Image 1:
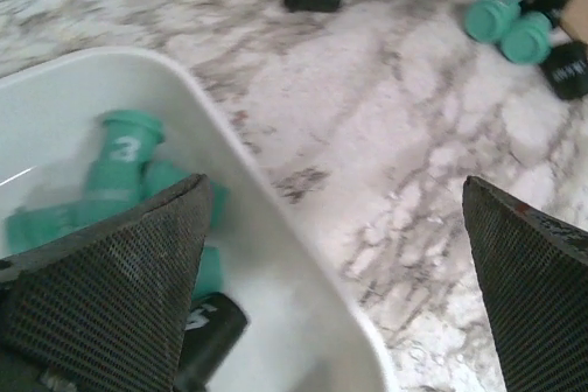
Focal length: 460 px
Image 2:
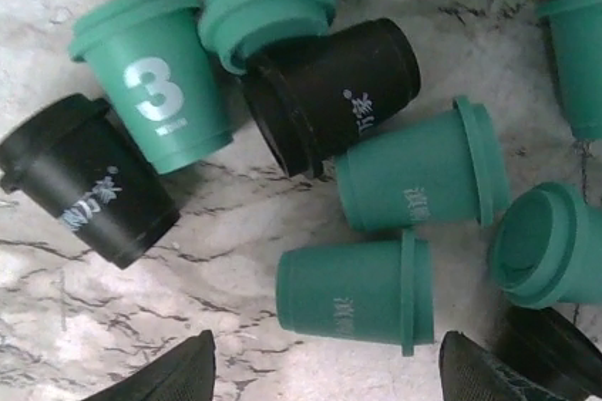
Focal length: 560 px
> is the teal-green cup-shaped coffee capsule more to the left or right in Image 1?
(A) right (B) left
(B)
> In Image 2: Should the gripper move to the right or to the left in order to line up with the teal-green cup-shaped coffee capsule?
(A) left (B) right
(A)
